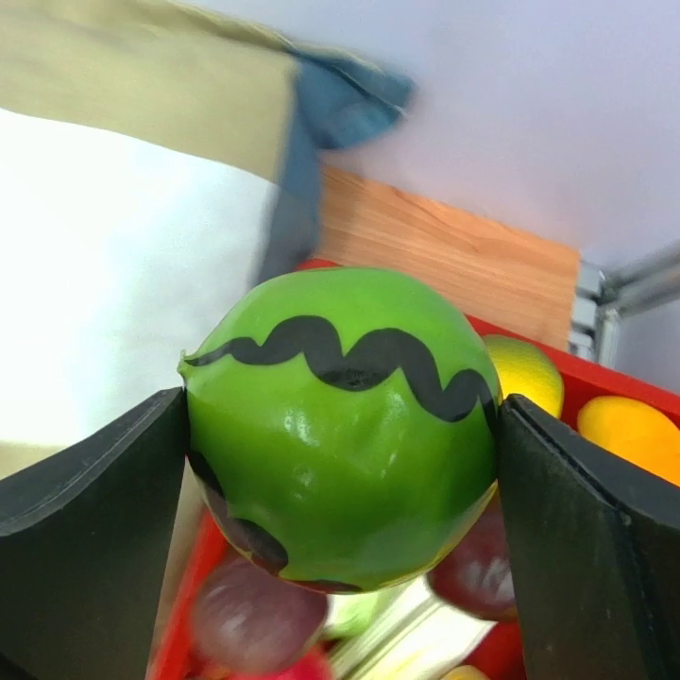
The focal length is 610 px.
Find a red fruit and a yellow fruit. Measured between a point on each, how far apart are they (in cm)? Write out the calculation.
Red fruit: pixel (257, 617), depth ≈ 26.3 cm
Yellow fruit: pixel (627, 426), depth ≈ 35.1 cm
Offset across the image ≈ 21.4 cm
Depth offset = 35.1 − 26.3 = 8.8 cm
Distance = √(offset across the image² + depth offset²) = √(21.4² + 8.8²) = 23.1 cm
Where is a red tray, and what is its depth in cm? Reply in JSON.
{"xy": [589, 381], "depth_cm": 37.0}
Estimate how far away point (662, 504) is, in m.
0.08
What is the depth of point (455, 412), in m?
0.12
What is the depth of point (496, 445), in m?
0.14
